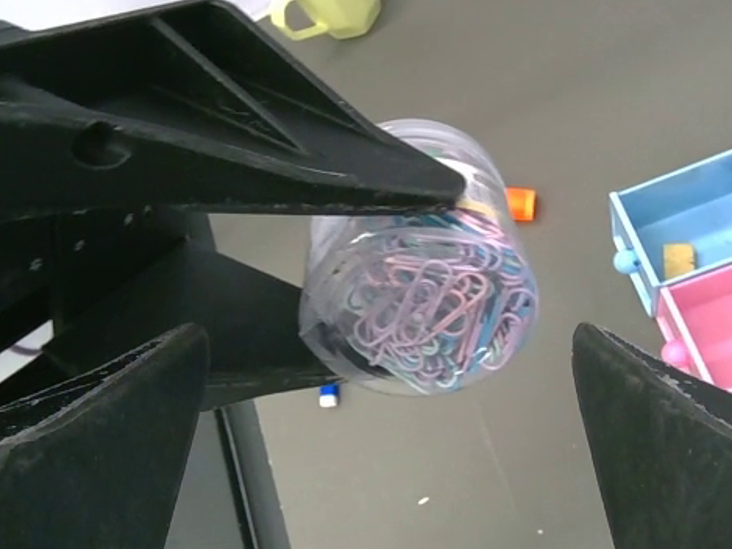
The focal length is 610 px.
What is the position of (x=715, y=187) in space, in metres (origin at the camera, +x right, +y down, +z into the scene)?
(0.261, -0.065, 0.438)

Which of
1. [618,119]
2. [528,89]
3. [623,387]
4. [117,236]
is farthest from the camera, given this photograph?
[528,89]

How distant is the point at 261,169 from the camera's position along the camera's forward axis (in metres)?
0.120

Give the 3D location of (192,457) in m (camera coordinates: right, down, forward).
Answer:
(-0.152, 0.162, 0.554)

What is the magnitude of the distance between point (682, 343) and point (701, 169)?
0.407 feet

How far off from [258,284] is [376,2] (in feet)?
1.696

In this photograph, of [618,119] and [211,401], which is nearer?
[211,401]

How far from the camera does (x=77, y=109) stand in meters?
0.103

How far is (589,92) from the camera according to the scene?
20.59 inches

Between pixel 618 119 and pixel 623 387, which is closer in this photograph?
pixel 623 387

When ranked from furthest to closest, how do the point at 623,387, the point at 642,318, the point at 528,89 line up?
the point at 528,89, the point at 642,318, the point at 623,387

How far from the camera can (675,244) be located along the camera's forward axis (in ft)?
1.466

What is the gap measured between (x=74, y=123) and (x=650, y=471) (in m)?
0.112

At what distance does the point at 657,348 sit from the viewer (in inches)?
17.54

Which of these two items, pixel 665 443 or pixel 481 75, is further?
pixel 481 75

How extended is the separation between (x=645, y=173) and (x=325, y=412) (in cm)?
33.3

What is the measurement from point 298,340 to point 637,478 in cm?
9.3

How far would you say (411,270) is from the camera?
0.480 ft

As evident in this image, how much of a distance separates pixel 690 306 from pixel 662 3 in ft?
0.925

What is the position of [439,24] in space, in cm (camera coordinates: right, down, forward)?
(7.4, -25.2, 60.3)

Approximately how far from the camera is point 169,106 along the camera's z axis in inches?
5.31

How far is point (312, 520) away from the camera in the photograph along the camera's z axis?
505mm

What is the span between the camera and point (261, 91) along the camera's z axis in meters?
0.152
